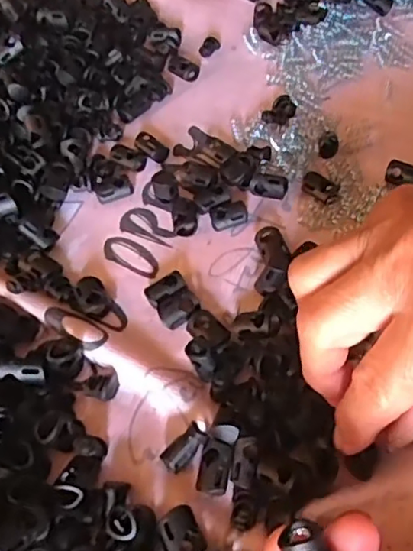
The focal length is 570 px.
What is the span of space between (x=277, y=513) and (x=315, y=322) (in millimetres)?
84

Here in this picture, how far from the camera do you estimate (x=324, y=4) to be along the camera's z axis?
14.56 inches

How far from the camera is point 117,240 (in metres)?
0.320

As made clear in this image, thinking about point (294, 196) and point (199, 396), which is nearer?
point (199, 396)

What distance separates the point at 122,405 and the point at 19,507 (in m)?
0.055

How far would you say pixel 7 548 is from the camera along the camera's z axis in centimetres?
22.1

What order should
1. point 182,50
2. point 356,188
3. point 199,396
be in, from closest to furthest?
point 199,396 → point 356,188 → point 182,50

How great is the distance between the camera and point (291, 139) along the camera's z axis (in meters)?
0.329

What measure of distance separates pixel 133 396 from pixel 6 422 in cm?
5.1

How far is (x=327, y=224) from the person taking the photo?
29.8cm

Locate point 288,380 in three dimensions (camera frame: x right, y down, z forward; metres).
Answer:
(0.037, 0.046, 0.255)

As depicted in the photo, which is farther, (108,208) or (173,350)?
(108,208)

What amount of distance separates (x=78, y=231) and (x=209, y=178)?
0.251ft

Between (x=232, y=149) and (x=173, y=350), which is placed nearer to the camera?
(x=173, y=350)

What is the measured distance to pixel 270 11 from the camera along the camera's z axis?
39.0 centimetres

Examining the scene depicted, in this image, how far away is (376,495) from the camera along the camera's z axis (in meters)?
0.230

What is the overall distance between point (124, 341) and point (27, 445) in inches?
2.34

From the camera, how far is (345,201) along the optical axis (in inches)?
11.93

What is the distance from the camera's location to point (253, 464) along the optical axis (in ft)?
0.780

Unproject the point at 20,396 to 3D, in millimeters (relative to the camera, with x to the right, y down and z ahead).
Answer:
(-77, 51, 269)

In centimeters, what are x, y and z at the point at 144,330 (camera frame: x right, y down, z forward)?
(-2.8, 2.6, 28.9)

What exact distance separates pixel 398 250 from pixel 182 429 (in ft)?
0.413

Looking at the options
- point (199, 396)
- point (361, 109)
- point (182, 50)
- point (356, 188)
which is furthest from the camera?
point (182, 50)
